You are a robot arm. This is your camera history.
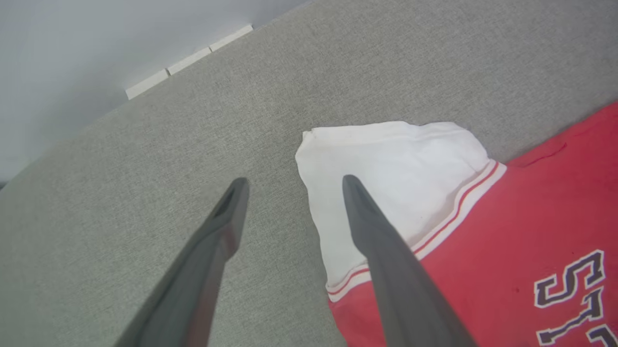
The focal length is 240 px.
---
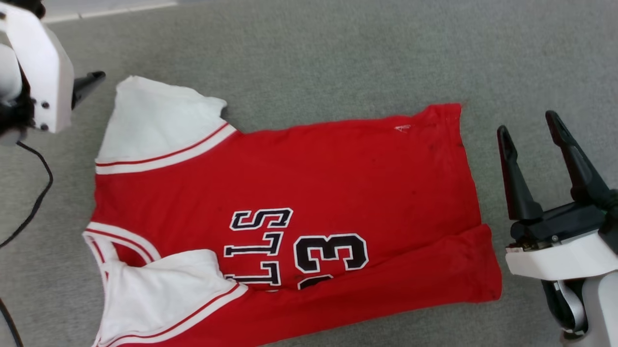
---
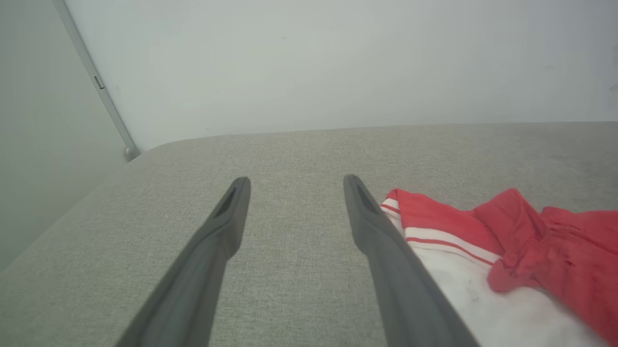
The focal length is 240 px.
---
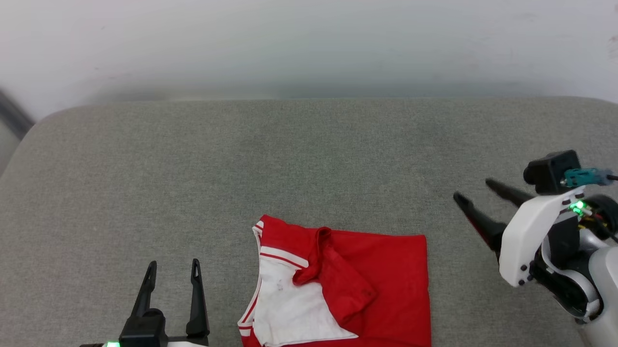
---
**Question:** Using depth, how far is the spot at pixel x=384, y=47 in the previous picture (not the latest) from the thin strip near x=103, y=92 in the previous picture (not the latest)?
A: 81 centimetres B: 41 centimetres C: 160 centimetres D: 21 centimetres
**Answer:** A

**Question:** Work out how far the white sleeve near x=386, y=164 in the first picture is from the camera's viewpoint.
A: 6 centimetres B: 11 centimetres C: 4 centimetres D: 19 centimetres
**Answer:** D

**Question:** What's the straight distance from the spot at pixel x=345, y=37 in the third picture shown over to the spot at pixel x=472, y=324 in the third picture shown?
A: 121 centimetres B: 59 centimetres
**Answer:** B

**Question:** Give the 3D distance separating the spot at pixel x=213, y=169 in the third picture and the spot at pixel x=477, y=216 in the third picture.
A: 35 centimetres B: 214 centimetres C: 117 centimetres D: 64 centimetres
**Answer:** A

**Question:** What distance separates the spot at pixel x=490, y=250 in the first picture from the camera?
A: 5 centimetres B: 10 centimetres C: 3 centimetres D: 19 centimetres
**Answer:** D

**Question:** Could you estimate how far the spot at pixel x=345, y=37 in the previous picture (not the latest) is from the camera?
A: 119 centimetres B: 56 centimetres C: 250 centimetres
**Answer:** B

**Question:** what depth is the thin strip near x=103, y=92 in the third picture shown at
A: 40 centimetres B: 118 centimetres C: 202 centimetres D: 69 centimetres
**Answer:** D

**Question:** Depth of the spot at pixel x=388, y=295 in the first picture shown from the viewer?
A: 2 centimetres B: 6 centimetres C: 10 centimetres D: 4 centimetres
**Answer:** B

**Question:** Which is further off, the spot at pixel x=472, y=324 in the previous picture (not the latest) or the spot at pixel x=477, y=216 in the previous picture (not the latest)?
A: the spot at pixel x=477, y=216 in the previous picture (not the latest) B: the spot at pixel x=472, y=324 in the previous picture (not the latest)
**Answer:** A

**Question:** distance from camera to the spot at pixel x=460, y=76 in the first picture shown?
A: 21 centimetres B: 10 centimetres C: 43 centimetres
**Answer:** A

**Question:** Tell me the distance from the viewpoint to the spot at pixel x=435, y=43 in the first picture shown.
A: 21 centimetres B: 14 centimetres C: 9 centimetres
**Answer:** A

